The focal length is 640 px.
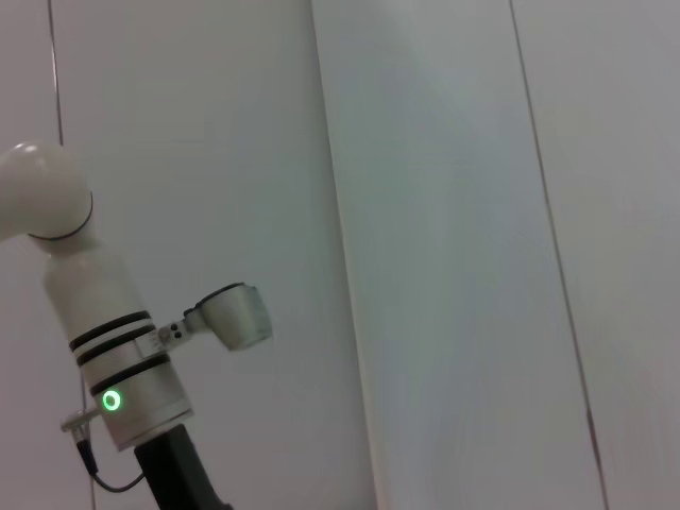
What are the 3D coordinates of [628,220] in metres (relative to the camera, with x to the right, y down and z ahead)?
(0.273, -0.035, 0.630)

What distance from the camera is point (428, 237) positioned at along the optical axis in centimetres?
82.4

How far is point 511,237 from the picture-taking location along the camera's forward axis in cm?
73.1

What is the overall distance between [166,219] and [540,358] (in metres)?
0.51

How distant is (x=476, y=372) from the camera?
0.77 m

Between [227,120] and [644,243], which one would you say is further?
[227,120]

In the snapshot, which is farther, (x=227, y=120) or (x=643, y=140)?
(x=227, y=120)

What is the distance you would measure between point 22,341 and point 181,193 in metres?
0.27

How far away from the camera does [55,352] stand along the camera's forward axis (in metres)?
0.79

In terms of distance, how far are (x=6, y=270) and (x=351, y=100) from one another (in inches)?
19.62

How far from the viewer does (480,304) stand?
2.505 feet

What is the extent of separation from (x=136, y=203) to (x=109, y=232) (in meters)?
0.05

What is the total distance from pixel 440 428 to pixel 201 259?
390 millimetres

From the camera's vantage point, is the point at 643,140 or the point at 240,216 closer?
the point at 643,140

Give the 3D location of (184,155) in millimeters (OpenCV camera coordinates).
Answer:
(-224, -139, 888)

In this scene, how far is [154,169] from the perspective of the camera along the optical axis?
0.87m

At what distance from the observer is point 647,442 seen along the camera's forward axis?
2.034 feet

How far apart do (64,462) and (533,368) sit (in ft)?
1.85

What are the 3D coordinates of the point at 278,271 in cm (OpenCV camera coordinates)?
(-10.0, 2.2, 93.6)

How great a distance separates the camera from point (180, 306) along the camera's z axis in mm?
866

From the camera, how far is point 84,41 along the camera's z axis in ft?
2.75
